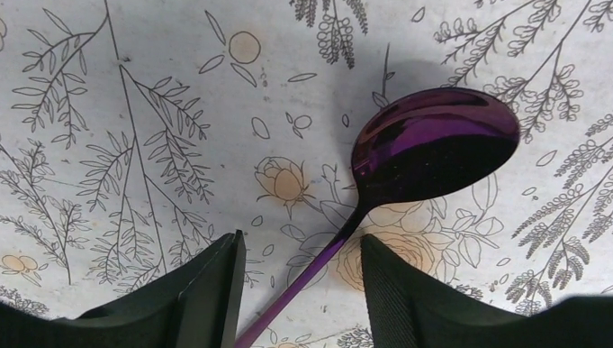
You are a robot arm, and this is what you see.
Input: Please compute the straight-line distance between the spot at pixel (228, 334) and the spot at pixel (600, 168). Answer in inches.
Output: 5.1 in
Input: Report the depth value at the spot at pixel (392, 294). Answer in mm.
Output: 92 mm
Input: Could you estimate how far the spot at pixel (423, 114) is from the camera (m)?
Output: 0.099 m
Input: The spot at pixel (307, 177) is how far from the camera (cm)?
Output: 13.5 cm
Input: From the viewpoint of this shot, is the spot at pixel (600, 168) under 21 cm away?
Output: yep
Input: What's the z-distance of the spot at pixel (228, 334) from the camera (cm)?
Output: 11.5 cm
